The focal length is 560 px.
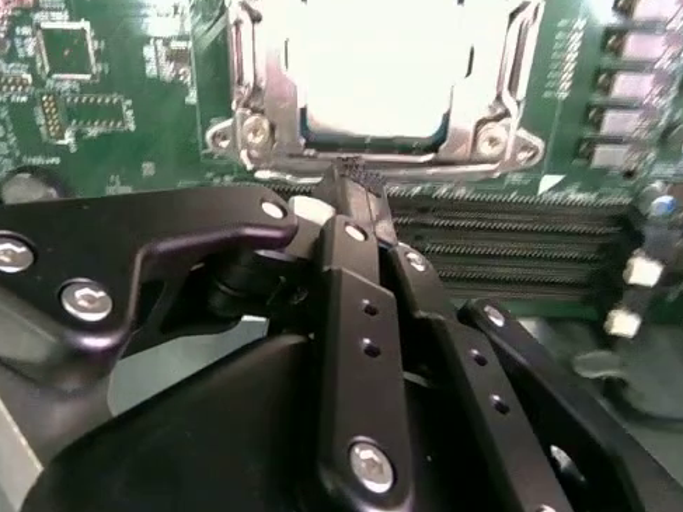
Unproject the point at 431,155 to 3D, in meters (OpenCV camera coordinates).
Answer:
(0.027, -0.030, 0.166)

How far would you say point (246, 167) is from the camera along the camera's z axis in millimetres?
175

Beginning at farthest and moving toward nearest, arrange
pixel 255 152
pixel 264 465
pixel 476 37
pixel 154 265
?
1. pixel 255 152
2. pixel 476 37
3. pixel 154 265
4. pixel 264 465

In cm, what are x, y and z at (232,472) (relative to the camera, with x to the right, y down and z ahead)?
(-1.3, 2.5, 6.5)

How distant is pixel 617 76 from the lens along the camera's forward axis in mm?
151

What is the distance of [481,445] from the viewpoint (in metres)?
0.079

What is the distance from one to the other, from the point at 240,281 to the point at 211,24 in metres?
0.084

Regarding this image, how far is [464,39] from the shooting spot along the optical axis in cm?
14.7

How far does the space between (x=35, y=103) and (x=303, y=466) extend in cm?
15.5

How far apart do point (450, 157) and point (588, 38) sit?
48 millimetres

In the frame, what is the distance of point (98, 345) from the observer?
0.068 metres

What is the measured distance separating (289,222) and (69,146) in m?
0.103

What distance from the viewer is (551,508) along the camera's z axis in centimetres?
7.3

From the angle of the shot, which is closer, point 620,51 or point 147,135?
point 620,51

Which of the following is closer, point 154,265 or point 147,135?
point 154,265

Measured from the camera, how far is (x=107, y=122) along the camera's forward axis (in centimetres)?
17.0

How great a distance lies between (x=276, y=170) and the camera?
17.3 cm

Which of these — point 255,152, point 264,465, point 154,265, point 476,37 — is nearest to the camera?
point 264,465

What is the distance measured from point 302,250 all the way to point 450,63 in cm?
7.2

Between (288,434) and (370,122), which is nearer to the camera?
(288,434)

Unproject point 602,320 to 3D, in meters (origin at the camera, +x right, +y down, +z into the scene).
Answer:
(0.089, 0.022, 0.197)

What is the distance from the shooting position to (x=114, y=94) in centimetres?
16.5

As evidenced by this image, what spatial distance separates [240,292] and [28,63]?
0.111m
